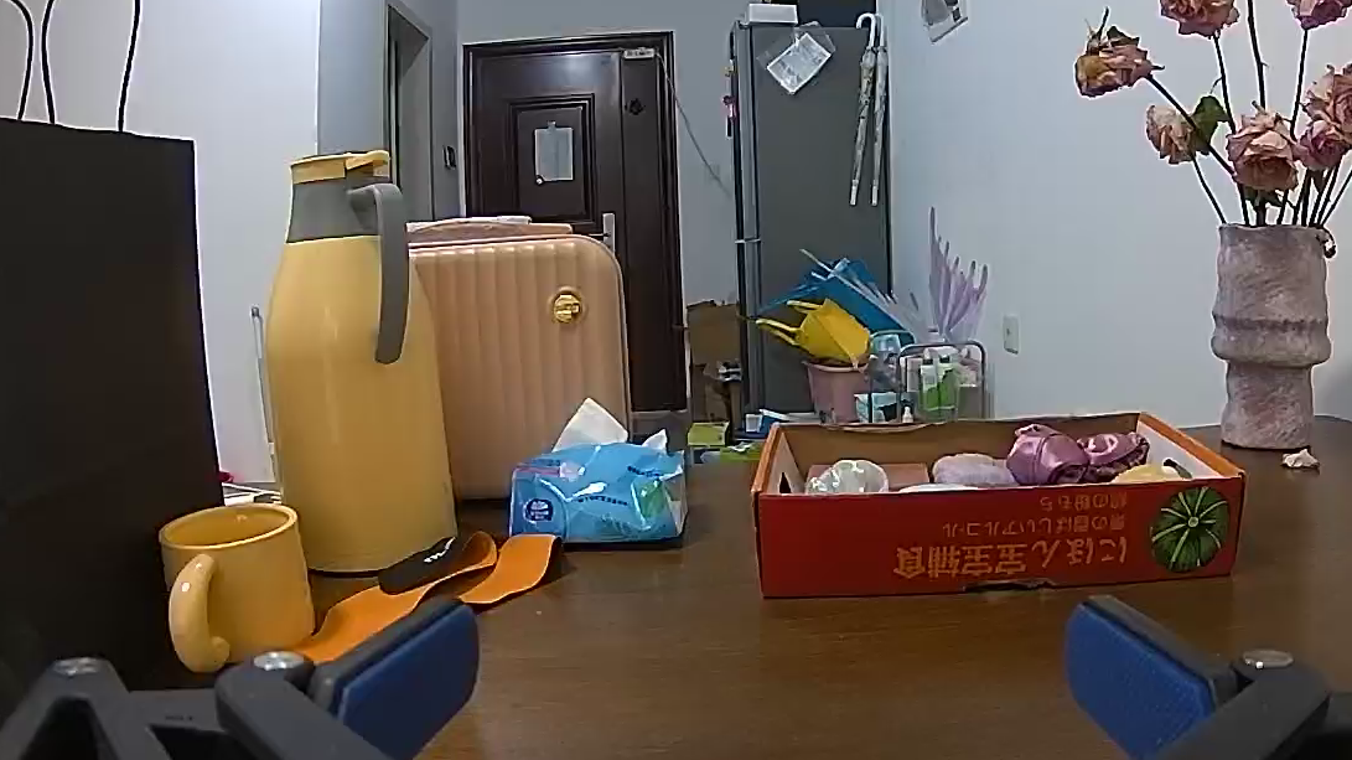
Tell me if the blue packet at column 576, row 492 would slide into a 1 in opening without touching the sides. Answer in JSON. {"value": false}
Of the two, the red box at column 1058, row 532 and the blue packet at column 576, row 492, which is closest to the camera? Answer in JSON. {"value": "red box"}
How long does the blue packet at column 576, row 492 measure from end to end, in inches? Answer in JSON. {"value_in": 5.2}
